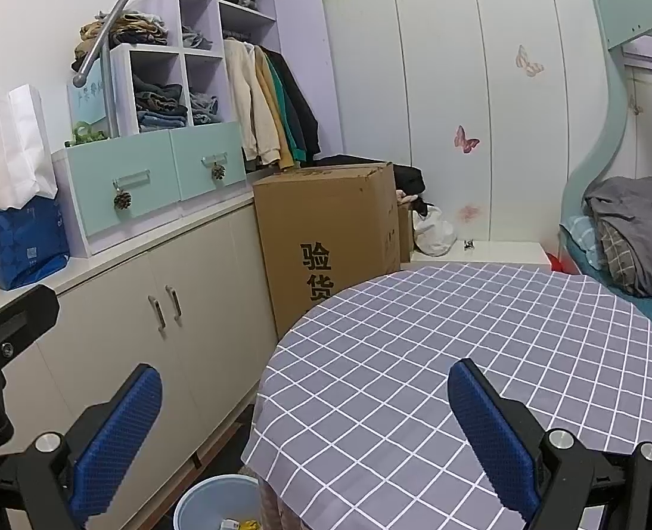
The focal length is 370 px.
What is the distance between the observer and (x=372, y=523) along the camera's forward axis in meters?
0.230

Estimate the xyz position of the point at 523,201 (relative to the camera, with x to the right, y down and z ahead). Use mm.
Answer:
(955, -300, 1574)

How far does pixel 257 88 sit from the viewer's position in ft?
4.325

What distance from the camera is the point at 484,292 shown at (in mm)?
564

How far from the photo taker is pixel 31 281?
67.7cm

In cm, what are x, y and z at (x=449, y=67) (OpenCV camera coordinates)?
(58.9, -91.7, 147.1)

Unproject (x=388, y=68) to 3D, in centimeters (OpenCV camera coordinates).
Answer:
(31.0, -93.9, 157.4)

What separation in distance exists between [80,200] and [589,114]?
6.579ft

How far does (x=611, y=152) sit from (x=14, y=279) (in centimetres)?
226.7

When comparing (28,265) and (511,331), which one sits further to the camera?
(28,265)

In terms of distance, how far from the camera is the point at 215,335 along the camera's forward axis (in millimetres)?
1148

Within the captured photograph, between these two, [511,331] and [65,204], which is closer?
[511,331]

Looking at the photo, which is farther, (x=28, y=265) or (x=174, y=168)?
(x=174, y=168)

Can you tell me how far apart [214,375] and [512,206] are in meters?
1.503

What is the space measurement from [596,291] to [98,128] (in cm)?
134.0

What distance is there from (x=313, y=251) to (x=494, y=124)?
1.054 metres

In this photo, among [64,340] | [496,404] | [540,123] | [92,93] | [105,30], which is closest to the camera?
[496,404]

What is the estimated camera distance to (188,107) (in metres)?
1.108

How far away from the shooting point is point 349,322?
536 mm

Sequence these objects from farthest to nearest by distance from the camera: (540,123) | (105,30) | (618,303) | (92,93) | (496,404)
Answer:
(540,123) → (92,93) → (105,30) → (618,303) → (496,404)

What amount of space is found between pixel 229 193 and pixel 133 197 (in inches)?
17.52

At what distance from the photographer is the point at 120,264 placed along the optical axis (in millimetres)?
796

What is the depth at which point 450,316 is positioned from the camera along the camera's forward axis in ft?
1.676
